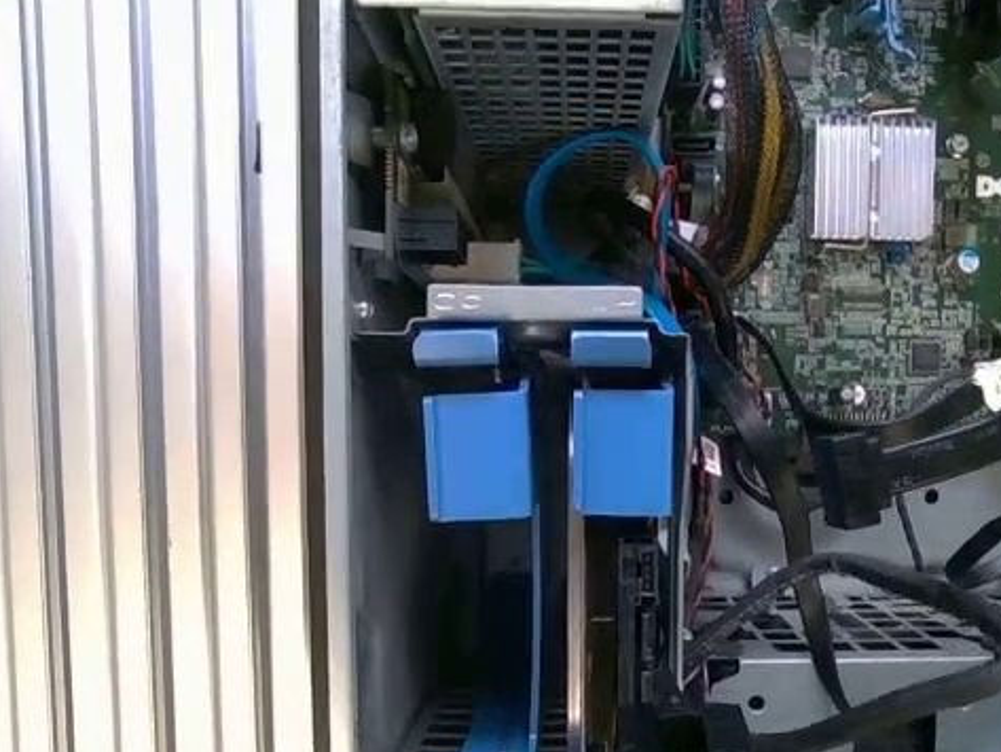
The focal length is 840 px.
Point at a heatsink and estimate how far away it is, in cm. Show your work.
Position in the image: (872, 164)
Opposite edges: (871, 115), (871, 242)
Span in pixels = 242 - 115 = 127 px
Actual span ≈ 4.5 cm
Distance = focal length × actual span / span in pixels = 840 × 4.5 / 127 = 29.8 cm
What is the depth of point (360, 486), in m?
0.17
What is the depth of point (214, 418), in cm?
32.4
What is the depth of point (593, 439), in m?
0.17
